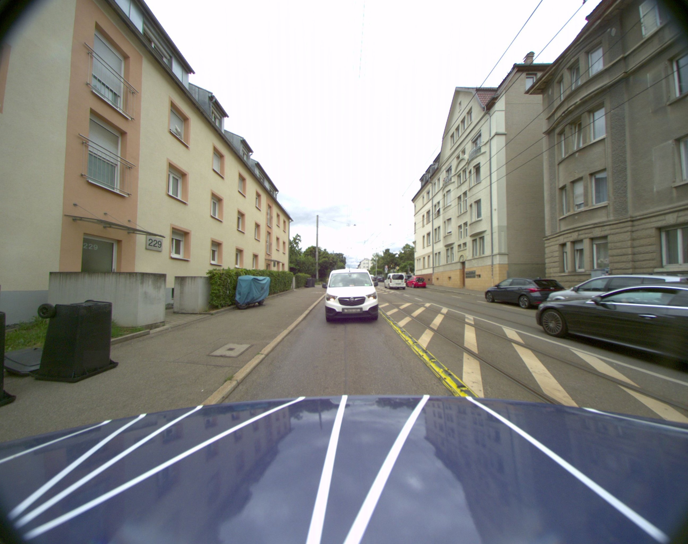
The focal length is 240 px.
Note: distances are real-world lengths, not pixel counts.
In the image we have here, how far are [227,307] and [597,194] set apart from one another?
18.3 meters

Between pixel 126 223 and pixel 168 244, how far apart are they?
199cm

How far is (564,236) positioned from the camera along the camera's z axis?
1320 centimetres

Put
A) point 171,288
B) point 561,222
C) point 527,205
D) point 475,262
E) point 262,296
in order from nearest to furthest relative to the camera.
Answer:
point 171,288, point 262,296, point 561,222, point 527,205, point 475,262

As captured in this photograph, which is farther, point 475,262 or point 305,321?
point 475,262

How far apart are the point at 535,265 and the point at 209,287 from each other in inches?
879

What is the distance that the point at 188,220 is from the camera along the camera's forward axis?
11175 mm

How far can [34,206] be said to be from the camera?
18.6 ft

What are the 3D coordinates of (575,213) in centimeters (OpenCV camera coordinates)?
(1226, -325, 1284)

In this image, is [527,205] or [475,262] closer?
[527,205]

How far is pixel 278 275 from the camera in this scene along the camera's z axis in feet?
53.0

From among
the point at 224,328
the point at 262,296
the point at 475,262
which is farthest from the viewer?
the point at 475,262

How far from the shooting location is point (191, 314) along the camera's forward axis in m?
8.07

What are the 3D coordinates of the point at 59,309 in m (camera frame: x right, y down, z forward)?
(-6.46, 0.79, 5.46)

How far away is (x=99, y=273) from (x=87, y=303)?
3.19m

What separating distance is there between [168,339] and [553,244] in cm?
1897

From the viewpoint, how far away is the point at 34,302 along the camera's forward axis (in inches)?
225

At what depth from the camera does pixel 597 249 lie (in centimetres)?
1209

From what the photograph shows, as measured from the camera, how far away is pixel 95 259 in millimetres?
7735

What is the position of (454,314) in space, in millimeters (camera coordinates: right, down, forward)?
(4737, 1703, 10456)

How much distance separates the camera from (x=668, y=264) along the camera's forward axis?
32.0 ft

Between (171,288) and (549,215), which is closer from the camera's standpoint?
(171,288)

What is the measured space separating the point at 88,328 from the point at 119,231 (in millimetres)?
4706
